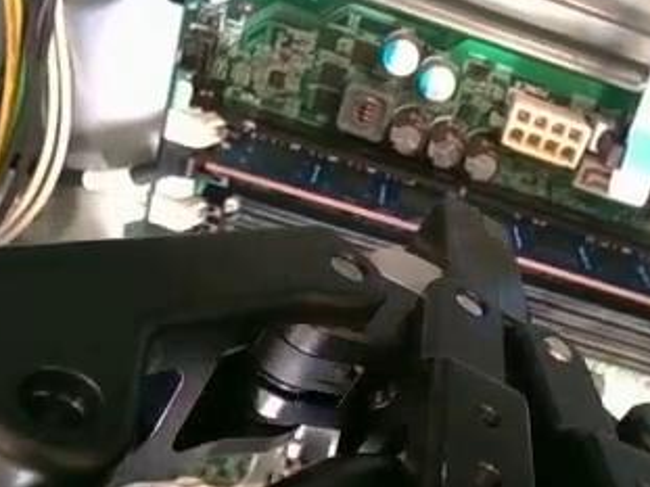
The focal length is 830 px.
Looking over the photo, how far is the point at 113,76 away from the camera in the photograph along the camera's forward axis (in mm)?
210

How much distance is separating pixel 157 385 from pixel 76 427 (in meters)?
0.02

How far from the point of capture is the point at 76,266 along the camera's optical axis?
0.289 ft

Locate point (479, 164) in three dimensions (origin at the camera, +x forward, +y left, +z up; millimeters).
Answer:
(183, -35, 18)

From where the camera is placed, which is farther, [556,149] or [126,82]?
[126,82]

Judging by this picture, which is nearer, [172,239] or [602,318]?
[172,239]

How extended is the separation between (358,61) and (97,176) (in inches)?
2.78

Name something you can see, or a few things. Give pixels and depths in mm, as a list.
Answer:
- ram [605, 258]: 180 mm

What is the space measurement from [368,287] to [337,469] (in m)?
0.03

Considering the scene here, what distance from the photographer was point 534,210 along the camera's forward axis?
0.19 m

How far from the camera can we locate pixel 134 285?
89 mm

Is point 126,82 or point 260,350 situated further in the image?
point 126,82

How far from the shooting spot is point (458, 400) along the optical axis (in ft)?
0.29

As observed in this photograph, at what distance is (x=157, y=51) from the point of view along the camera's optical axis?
20.6 cm

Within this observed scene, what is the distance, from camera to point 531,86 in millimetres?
187

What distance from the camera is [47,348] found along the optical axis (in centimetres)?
7.6

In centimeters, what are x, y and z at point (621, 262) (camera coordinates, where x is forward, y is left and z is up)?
(18.2, -6.8, -0.4)
